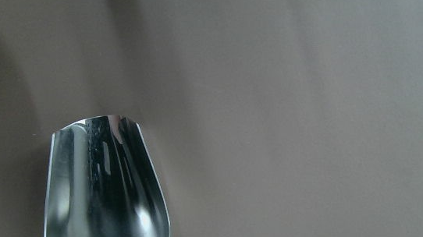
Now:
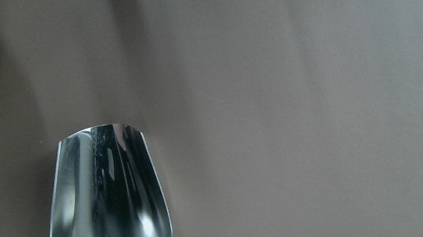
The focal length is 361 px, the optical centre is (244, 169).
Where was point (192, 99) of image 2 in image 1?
[189, 90]
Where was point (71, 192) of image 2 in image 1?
[65, 185]
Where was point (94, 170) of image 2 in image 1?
[89, 163]
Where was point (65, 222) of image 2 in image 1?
[60, 216]
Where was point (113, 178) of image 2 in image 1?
[109, 172]
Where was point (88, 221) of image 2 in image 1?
[84, 215]
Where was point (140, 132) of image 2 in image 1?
[136, 123]
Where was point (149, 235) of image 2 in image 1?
[146, 229]
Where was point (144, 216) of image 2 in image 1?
[141, 210]
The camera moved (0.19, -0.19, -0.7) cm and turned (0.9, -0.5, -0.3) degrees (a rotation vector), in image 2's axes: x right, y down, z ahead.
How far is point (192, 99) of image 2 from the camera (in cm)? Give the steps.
Match in image 1: (189, 90)
Lens distortion: small
Without the rotation = (189, 90) rotated by (-0.9, 0.5, 0.3) degrees = (193, 96)
Parallax in y = 96 - 99 = -3 px, too small to triangulate
Estimated depth ≈ 33.0 cm
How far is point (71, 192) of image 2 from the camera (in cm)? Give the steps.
Match in image 1: (65, 185)
Lens distortion: small
Without the rotation = (65, 185) rotated by (-0.9, 0.5, 0.3) degrees = (69, 190)
Parallax in x = 69 - 71 = -2 px, too small to triangulate
Estimated depth ≈ 30.4 cm
